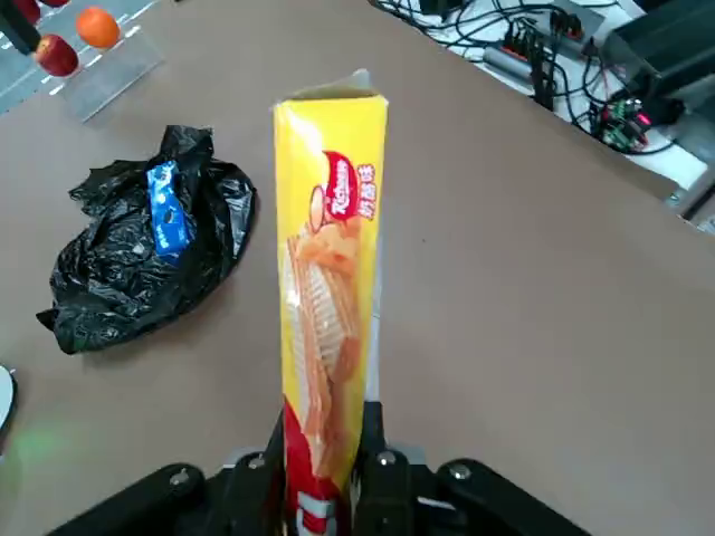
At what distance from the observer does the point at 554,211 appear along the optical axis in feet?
2.018

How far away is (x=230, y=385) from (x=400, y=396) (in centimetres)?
24.3

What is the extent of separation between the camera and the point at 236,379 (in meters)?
0.619

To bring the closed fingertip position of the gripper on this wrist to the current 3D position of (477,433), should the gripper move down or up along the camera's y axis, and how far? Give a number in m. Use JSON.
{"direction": "down", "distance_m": 0.145}

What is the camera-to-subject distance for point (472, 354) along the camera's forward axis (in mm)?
562

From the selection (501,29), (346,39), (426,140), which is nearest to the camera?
(426,140)

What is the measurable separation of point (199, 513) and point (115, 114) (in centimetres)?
103.1

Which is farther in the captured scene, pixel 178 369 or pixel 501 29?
pixel 501 29

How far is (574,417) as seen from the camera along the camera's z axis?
1.668 ft

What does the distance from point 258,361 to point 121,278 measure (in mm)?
303

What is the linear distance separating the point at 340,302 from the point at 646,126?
707 mm

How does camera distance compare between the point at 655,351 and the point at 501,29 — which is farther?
the point at 501,29

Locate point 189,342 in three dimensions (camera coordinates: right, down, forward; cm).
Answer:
(-25.9, 11.0, 65.8)

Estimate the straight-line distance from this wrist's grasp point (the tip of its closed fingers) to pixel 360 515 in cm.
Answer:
7.7

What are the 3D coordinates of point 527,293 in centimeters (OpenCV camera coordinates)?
(22.6, 3.1, 57.8)

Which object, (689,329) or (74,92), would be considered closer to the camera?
(689,329)

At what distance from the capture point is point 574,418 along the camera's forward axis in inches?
20.00

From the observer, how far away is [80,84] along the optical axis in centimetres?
88.0

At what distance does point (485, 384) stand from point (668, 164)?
41.6 cm

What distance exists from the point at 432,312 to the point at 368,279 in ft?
1.655

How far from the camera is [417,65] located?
78.3 cm

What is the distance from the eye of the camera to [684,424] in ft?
1.583

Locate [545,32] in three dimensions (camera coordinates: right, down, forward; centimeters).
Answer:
(30.3, -38.6, 69.8)

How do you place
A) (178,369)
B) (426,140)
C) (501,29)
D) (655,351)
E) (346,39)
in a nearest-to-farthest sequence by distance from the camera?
(655,351) → (178,369) → (426,140) → (501,29) → (346,39)

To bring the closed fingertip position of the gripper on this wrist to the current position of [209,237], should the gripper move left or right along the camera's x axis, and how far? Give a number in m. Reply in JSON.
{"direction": "left", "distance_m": 0.223}

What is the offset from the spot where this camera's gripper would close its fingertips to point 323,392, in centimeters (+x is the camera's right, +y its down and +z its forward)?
(0.0, -2.5, -5.2)

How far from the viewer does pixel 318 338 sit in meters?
0.101
